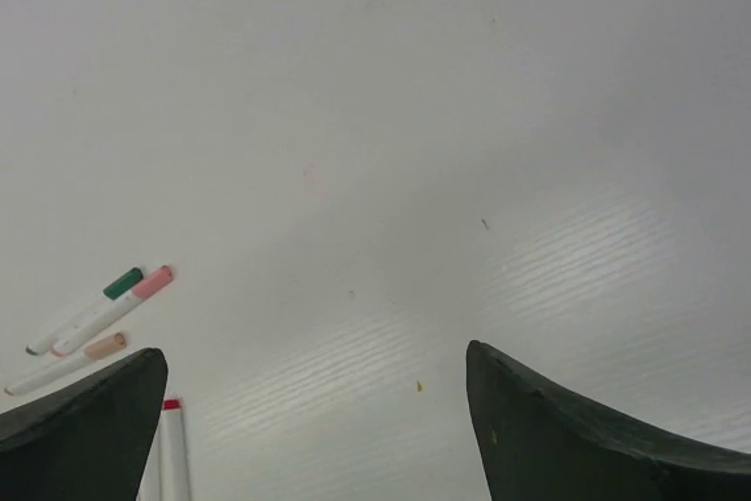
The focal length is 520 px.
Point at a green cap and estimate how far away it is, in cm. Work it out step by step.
Location: (132, 278)
Edge pixels: (107, 296), (141, 271)
Span in pixels = sqrt((141 - 107)**2 + (296 - 271)**2) = 42 px
True span ~ 3.3 cm
Distance = focal length * true span / span in pixels = 520 * 3.3 / 42 = 40.9 cm
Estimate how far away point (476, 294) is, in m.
0.303
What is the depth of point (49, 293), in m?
0.425
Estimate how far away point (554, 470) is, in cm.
9.0
